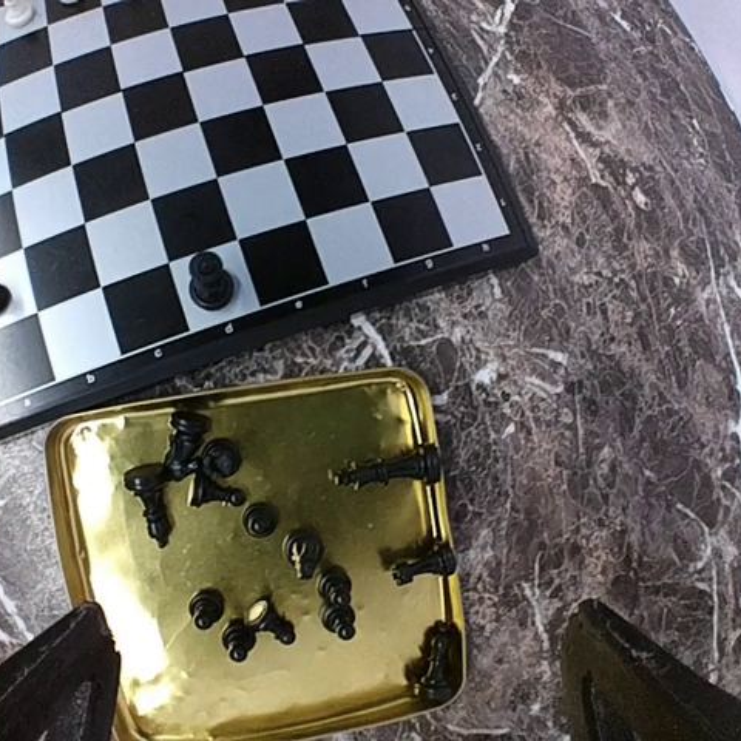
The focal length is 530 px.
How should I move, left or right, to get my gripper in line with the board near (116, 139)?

From what I can see, left.

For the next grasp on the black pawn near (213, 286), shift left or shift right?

Left, no doubt.

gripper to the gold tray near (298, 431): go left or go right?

Left for the gold tray.

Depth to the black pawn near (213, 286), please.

The black pawn near (213, 286) sits about 20 cm away.

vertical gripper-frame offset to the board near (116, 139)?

Shift 9 cm up to line up.

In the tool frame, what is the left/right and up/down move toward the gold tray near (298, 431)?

The sideways and vertical offset from the gripper's axis to the gold tray near (298, 431) is 2 cm left and 4 cm down.

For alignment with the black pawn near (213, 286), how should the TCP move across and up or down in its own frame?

To line the gripper up with the black pawn near (213, 286) in its own frame, it should move 5 cm left and 3 cm up.

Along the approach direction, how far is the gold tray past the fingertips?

The gold tray is 14 cm ahead.

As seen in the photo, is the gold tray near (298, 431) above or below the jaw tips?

The gold tray near (298, 431) appears above the jaw tips in the photo.

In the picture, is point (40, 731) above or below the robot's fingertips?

In the picture, point (40, 731) is below the robot's fingertips.

